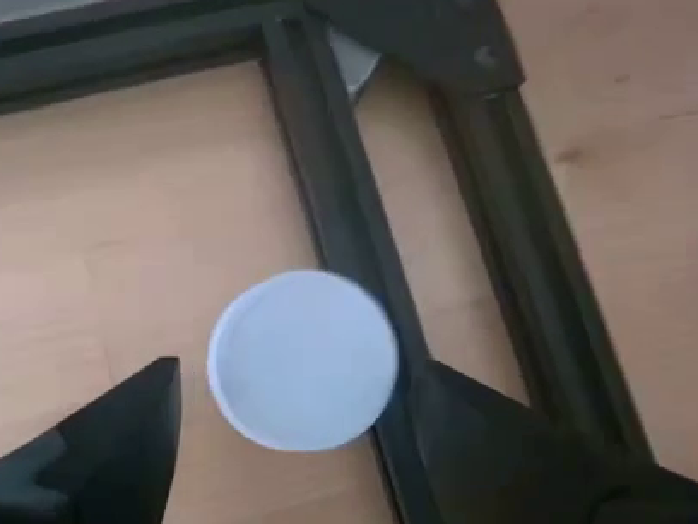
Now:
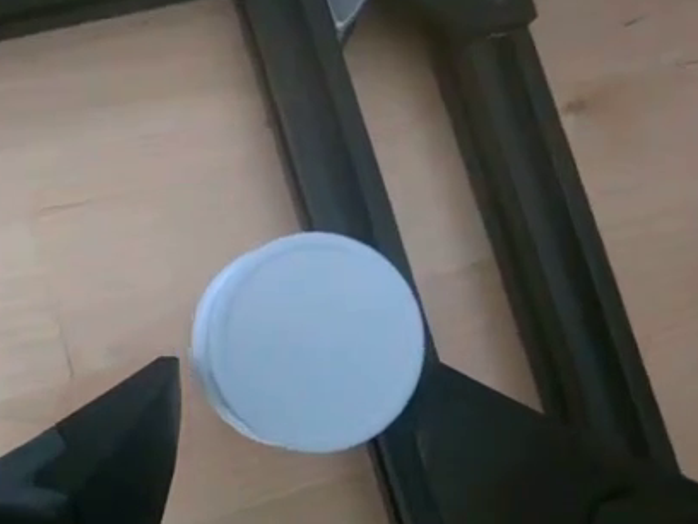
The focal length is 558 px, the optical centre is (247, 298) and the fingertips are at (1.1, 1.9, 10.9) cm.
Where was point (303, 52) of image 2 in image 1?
[320, 111]
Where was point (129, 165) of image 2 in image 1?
[169, 208]
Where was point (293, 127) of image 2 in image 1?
[310, 175]
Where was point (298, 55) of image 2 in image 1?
[315, 114]
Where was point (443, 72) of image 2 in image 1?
[446, 127]
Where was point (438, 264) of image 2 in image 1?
[441, 297]
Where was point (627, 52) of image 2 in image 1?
[615, 108]
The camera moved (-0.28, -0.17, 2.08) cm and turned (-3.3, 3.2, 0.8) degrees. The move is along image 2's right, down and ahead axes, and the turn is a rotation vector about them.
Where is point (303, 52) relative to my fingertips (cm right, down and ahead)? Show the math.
In image 1: (320, 111)
Lens distortion: small
Without the rotation = (320, 111) rotated by (3.3, -3.2, -0.8) degrees = (287, 75)
Parallax in y = 75 − 52 = 23 px
Pixels from centre = 75 − 298 = -223 px
Depth = (focal length × move down − pixels from centre × move ahead) ÷ parallax = (558 × (-0.17) − (-223) × 2.08) ÷ 23 = (-94.86 − (-463.84)) ÷ 23 = 368.98 ÷ 23 = 16.0 cm
Right of the camera = (x − centre x) × depth ÷ focal length = (303 − 247) × 16.0 ÷ 558 = 1.6 cm
Down from the camera = (y − centre y) × depth ÷ focal length = (52 − 298) × 16.0 ÷ 558 = -7.1 cm
Offset = (right, down, depth) − fingertips = (1.6, -7.1, 16.0) − (1.1, 1.9, 10.9) = (0.5, -9.0, 5.1) cm
Between the fingers? no
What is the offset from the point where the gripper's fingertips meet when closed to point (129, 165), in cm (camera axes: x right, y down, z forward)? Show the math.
In image 1: (169, 208)
Lens distortion: small
Without the rotation = (169, 208) rotated by (3.3, -3.2, -0.8) degrees = (134, 175)
Parallax in y = 175 − 165 = 10 px
Pixels from centre = 175 − 298 = -123 px
Depth = (focal length × move down − pixels from centre × move ahead) ÷ parallax = (558 × (-0.17) − (-123) × 2.08) ÷ 10 = (-94.86 − (-255.84)) ÷ 10 = 160.98 ÷ 10 = 16.1 cm
Right of the camera = (x − centre x) × depth ÷ focal length = (129 − 247) × 16.1 ÷ 558 = -3.4 cm
Down from the camera = (y − centre y) × depth ÷ focal length = (165 − 298) × 16.1 ÷ 558 = -3.8 cm
Offset = (right, down, depth) − fingertips = (-3.4, -3.8, 16.1) − (1.1, 1.9, 10.9) = (-4.5, -5.7, 5.2) cm
Between the fingers? no
